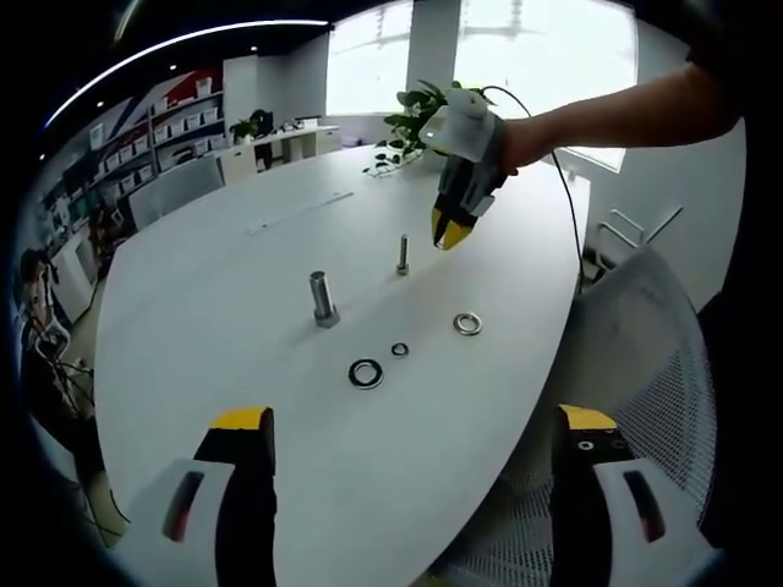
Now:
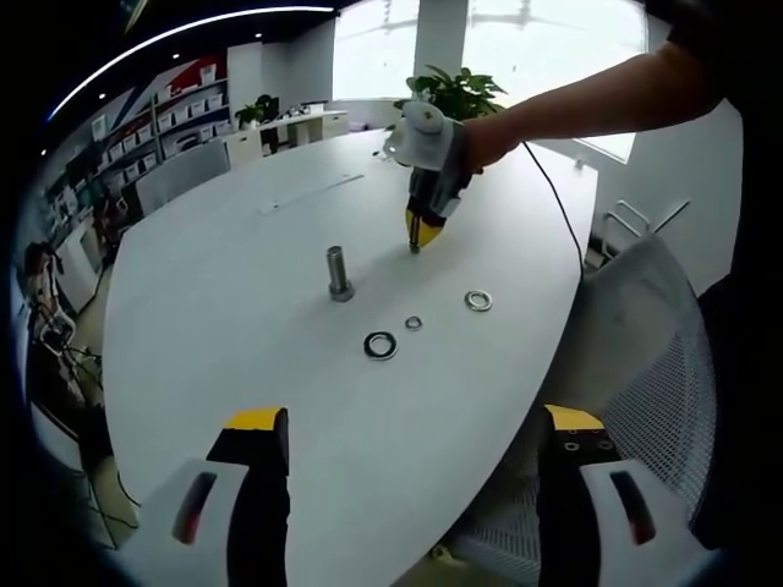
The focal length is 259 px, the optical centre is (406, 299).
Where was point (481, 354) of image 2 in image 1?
[470, 380]
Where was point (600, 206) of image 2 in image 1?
[593, 216]
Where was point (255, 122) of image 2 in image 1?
[249, 137]
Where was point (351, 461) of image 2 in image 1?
[336, 491]
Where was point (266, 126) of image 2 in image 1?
[260, 141]
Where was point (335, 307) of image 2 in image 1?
[320, 333]
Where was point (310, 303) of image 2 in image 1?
[295, 329]
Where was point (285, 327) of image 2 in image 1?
[271, 353]
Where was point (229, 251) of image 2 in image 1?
[218, 272]
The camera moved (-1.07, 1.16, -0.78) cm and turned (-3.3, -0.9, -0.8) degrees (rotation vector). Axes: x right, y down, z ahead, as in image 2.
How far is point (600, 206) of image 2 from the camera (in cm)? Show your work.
Match in image 1: (593, 216)
Lens distortion: too large to triangulate
Depth ~ 173.5 cm
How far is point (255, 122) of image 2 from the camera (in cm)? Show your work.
Match in image 1: (249, 137)
Lens distortion: too large to triangulate
Depth ~ 197.8 cm
